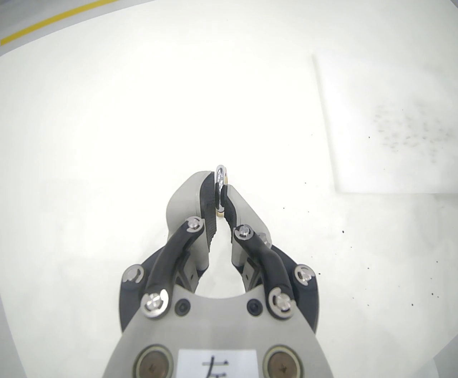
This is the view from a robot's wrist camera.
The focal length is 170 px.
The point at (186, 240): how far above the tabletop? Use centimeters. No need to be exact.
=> 10 centimeters
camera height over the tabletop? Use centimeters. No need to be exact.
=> 18 centimeters
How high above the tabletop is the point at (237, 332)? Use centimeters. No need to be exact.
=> 12 centimeters
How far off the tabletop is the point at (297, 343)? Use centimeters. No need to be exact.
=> 13 centimeters
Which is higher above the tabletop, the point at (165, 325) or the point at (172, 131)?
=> The point at (165, 325)
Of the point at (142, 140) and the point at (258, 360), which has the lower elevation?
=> The point at (142, 140)
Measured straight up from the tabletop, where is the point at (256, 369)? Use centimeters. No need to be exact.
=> 13 centimeters
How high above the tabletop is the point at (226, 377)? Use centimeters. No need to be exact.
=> 13 centimeters
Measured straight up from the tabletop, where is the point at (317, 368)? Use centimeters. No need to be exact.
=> 13 centimeters
